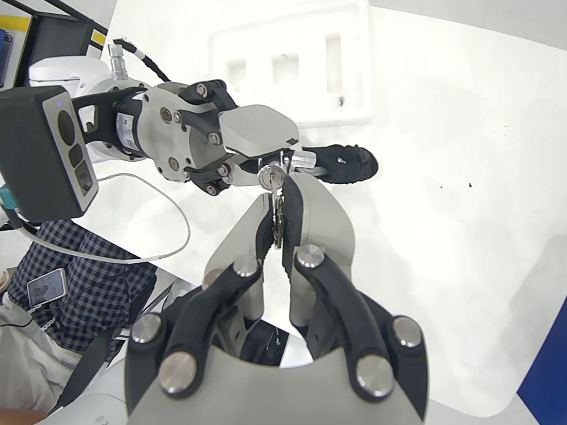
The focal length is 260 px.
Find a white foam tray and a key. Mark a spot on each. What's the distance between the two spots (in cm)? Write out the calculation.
White foam tray: at (352, 78), depth: about 43.0 cm
Key: at (276, 221), depth: about 12.0 cm
Gap in the image plane: about 23.1 cm
Depth gap = 43.0 - 12.0 = 31.0 cm
Total distance = sqrt(gap in the image plane^2 + depth gap^2) = sqrt(23.1^2 + 31.0^2) = 38.7 cm
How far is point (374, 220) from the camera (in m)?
0.45
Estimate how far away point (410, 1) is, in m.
1.00
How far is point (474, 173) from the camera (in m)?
0.41
